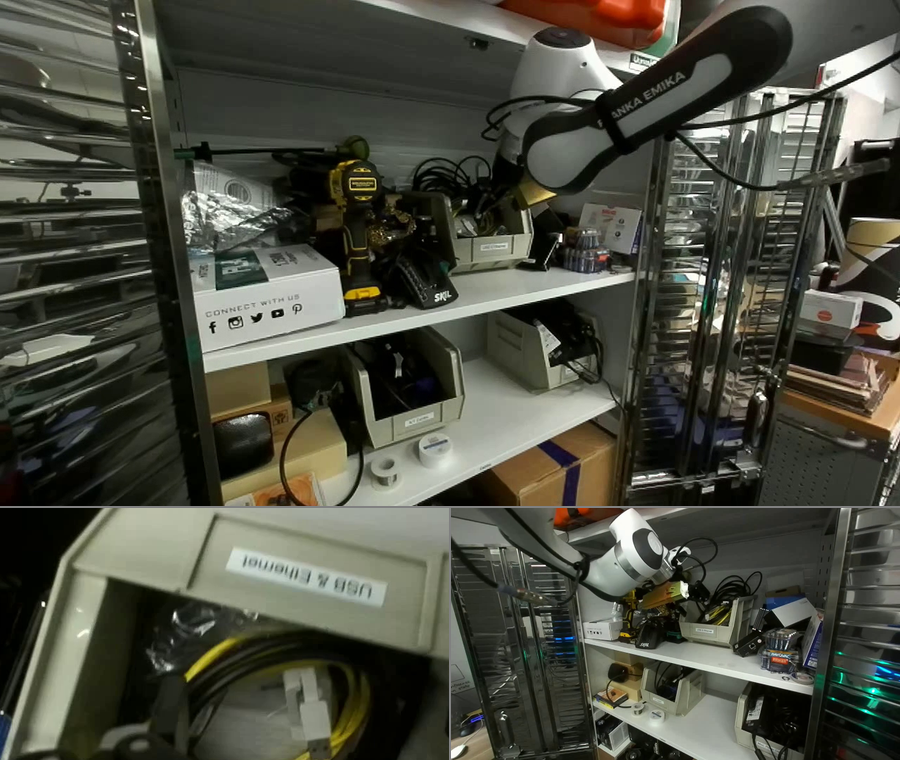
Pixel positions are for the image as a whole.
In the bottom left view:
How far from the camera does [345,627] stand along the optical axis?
7.03 inches

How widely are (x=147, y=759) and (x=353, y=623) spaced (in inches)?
4.09

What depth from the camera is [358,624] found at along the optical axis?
179 millimetres

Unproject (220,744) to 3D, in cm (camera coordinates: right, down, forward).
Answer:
(-0.2, 6.6, 27.8)

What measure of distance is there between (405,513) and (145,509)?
5.41 inches

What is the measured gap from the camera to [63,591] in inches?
7.59

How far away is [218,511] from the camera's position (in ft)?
0.652

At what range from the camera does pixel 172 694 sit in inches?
5.50

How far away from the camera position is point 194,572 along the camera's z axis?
0.190 metres

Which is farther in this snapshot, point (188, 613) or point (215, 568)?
point (188, 613)

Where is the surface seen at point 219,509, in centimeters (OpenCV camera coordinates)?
(-0.2, -5.1, 20.0)

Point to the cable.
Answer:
[312,713]

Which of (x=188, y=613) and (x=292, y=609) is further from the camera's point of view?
(x=188, y=613)

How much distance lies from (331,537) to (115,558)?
8.7 centimetres

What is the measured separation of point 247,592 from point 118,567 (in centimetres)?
5.3

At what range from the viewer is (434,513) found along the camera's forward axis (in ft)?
0.815

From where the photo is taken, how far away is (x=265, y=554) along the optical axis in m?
0.194
